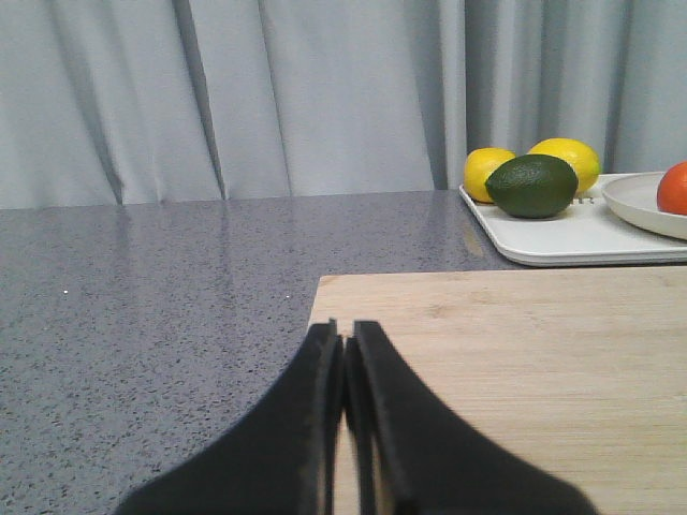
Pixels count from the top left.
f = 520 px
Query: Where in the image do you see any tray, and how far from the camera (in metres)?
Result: (558, 243), 0.471 metres
